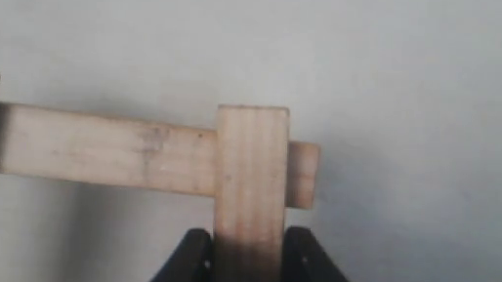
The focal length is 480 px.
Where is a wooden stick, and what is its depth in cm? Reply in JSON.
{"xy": [251, 158], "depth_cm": 10.4}
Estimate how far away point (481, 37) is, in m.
0.18
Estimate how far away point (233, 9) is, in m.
0.17
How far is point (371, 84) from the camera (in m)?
0.18
